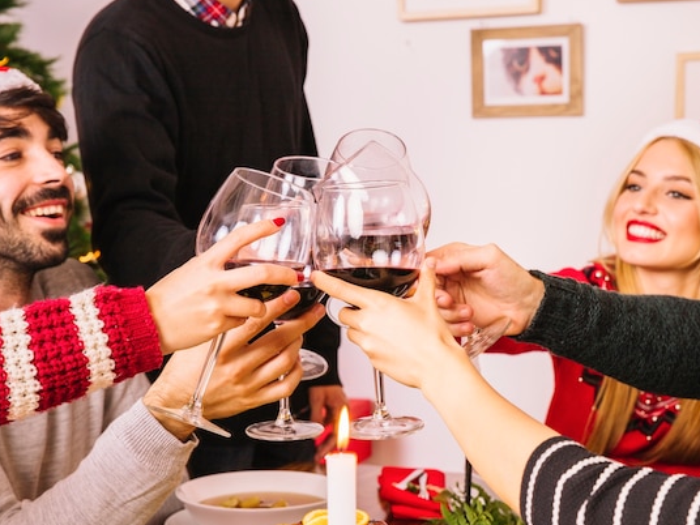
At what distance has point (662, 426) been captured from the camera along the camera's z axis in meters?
2.28

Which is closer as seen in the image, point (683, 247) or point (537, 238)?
point (683, 247)

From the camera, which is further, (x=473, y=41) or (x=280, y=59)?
(x=473, y=41)

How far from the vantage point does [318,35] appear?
3.36 m

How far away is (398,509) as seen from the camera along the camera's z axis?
147cm

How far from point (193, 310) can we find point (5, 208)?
28.1 inches

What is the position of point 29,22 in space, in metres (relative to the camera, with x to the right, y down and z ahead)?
(-1.17, -0.87, 3.55)

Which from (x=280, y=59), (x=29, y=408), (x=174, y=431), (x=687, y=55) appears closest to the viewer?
(x=29, y=408)

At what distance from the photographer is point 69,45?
3.52m

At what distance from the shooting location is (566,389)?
239cm

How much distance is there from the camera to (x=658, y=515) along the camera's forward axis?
85 centimetres

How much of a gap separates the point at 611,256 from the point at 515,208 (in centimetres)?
67

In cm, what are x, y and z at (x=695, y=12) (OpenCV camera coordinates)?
(107, -78, 302)

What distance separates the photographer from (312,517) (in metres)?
1.11

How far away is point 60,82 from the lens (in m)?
2.74

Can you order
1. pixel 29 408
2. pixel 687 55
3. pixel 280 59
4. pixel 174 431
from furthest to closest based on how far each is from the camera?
pixel 687 55
pixel 280 59
pixel 174 431
pixel 29 408

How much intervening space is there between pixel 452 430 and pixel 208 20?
1333 millimetres

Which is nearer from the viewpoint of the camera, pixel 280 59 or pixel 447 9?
pixel 280 59

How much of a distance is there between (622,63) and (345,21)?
0.93 m

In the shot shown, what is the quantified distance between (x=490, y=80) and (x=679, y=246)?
3.27ft

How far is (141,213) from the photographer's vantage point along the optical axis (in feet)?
5.65

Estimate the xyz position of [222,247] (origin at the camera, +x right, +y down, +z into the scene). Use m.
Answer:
(-0.13, -0.02, 1.02)

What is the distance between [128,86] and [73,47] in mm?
1856
